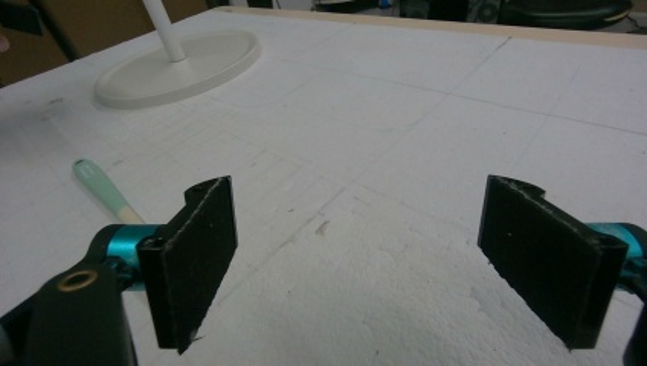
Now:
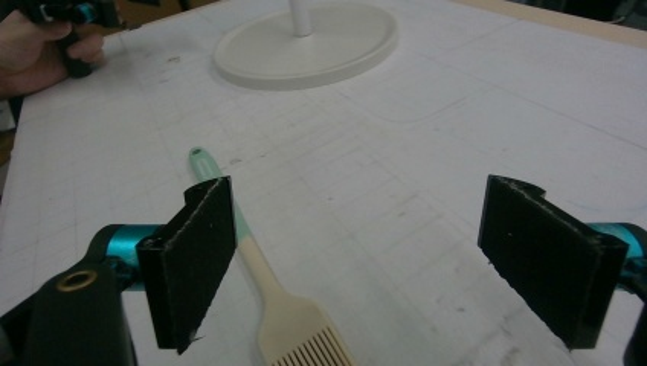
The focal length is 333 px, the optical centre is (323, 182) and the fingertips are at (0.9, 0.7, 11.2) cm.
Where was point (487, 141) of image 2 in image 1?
[322, 105]
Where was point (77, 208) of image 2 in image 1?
out of view
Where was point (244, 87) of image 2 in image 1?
[126, 109]
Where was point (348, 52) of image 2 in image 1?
[216, 66]
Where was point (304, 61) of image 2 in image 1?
[180, 78]
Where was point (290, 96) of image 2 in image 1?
[168, 107]
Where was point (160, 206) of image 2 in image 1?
[46, 213]
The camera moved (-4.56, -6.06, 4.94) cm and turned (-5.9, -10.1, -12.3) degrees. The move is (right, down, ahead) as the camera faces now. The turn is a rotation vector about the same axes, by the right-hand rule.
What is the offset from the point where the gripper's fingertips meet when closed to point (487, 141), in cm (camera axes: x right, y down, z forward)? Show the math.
Same point in image 1: (322, 105)
Lens distortion: small
Corrected for the turn = (322, 105) rotated by (5.9, 10.1, 12.3) degrees = (403, 74)
Disparity in x = 403 − 487 = -84 px
Pixels from centre = 403 − 323 = 80 px
Depth = (focal length × move right − pixels from centre × move ahead) ÷ disparity = (333 × (-4.56) − 80 × 4.94) ÷ (-84) = (-1518.48 − 395.2) ÷ (-84) = -1913.68 ÷ (-84) = 22.8 cm
Right of the camera = (x − centre x) × depth ÷ focal length = (487 − 323) × 22.8 ÷ 333 = 11.2 cm
Down from the camera = (y − centre y) × depth ÷ focal length = (141 − 182) × 22.8 ÷ 333 = -2.8 cm
Offset = (right, down, depth) − fingertips = (11.2, -2.8, 22.8) − (0.9, 0.7, 11.2) = (10.3, -3.5, 11.6) cm
If I closed now, would that point be between the fingertips? no
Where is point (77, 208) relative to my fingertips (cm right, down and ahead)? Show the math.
Same point in image 1: out of view, so can't triangulate
Depth by eye ≈ 22.9 cm
Right of the camera ≈ -17.1 cm
Down from the camera ≈ 1.8 cm
Offset = (right, down, depth) − fingertips = (-17.1, 1.8, 22.9) − (0.9, 0.7, 11.2) = (-18.0, 1.1, 11.7) cm
If I closed now, would that point be between the fingertips? no
